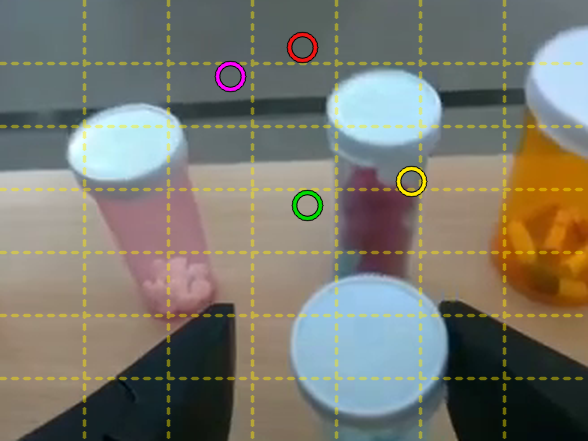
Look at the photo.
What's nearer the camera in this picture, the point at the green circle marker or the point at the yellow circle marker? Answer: the point at the yellow circle marker
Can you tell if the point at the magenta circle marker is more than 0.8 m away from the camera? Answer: yes
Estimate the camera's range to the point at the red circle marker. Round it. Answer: approx. 1.8 m
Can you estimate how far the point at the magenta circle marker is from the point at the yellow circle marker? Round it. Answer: approx. 1.7 m
